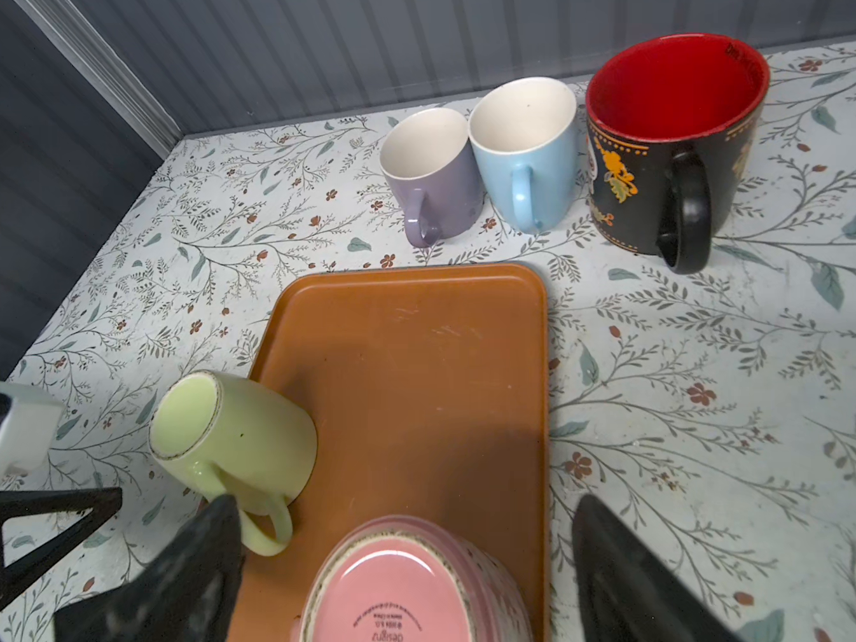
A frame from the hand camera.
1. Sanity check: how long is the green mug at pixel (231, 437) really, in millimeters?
118 mm
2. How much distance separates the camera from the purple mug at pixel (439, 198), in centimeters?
37.5 cm
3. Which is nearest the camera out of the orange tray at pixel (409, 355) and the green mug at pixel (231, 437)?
the green mug
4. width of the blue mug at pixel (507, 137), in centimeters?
7.7 cm
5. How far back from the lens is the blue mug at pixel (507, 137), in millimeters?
375 mm
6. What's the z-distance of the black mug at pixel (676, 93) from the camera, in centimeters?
32.7 cm
